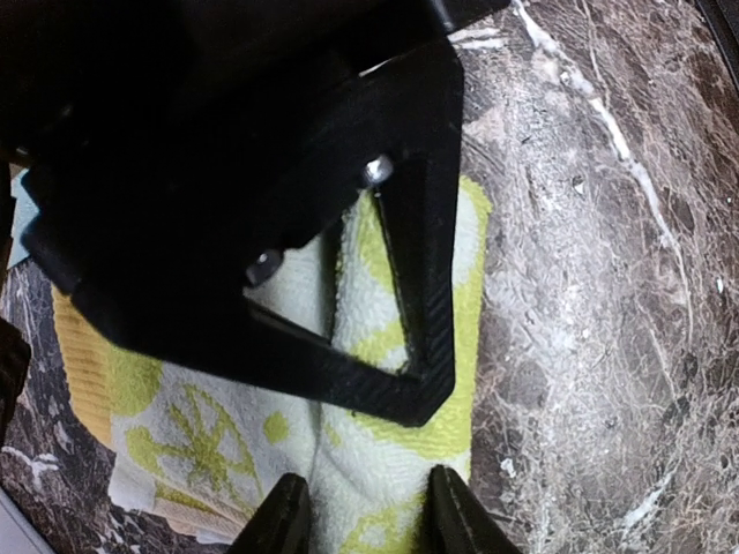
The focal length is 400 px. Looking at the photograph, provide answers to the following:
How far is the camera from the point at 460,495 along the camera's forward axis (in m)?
0.075

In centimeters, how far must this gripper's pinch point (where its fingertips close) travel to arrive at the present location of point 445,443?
2.3

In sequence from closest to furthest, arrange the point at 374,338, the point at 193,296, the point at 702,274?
the point at 193,296 → the point at 374,338 → the point at 702,274

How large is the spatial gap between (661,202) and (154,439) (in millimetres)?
197

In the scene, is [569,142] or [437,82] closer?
[437,82]

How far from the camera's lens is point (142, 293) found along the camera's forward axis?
4.2 centimetres

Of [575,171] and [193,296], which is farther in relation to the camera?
[575,171]

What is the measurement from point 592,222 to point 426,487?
9.6 cm

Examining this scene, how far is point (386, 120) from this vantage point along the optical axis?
5.7 cm

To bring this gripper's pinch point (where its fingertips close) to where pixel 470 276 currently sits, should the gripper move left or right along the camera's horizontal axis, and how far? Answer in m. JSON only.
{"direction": "right", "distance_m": 0.025}

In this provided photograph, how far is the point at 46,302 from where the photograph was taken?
14.3 centimetres

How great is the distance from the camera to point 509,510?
0.116 m

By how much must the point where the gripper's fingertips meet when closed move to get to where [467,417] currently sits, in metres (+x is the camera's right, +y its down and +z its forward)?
(0.026, -0.017, 0.006)

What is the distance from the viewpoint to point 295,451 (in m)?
0.103

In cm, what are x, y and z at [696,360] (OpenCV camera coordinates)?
(12.4, 3.0, 10.6)

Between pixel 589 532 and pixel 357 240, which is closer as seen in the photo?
pixel 357 240

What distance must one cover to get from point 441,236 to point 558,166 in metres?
0.068

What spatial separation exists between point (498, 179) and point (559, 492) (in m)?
0.110

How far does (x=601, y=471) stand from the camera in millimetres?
111

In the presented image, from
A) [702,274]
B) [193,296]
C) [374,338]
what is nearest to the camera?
[193,296]

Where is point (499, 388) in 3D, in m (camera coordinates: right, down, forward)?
(0.044, 0.035, 0.117)

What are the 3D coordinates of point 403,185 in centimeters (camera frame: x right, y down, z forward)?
(0.8, -1.7, 7.2)

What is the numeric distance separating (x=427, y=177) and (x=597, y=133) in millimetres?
88

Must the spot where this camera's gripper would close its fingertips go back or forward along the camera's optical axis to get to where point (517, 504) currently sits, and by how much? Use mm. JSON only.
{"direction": "forward", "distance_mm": 23}

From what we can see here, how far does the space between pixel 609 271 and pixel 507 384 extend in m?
0.050

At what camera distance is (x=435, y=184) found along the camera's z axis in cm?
7.1

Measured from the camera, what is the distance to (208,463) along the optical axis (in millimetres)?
115
